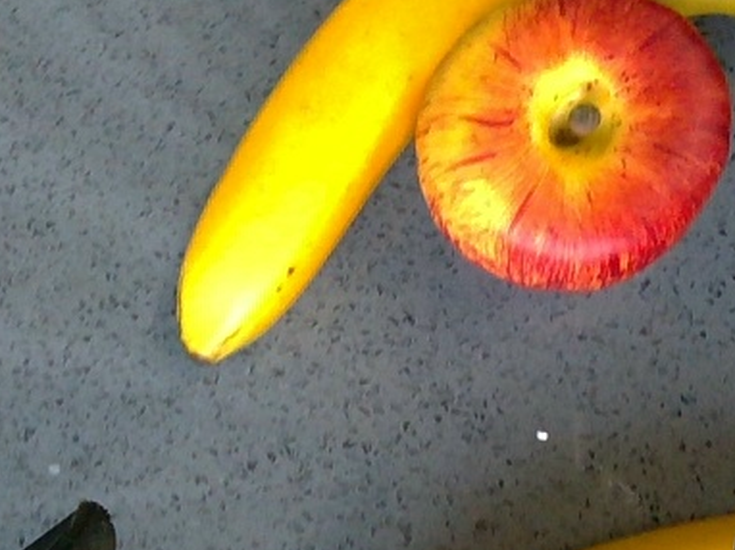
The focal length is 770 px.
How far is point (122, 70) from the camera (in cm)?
26.3
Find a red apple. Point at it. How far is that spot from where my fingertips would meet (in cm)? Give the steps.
Where the fingertips would meet: at (414, 533), depth ≈ 10.2 cm
Red apple: at (576, 118), depth ≈ 16.6 cm
Forward = object depth − fingertip depth = 16.6 − 10.2 = 6.4 cm
Right of the fingertips ≈ 4.1 cm
Down from the fingertips ≈ -7.6 cm
Total distance = √(forward² + right² + down²) = √(6.4² + 4.1² + (-7.6)²) = 10.7 cm
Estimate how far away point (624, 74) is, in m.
0.163
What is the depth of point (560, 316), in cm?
21.8
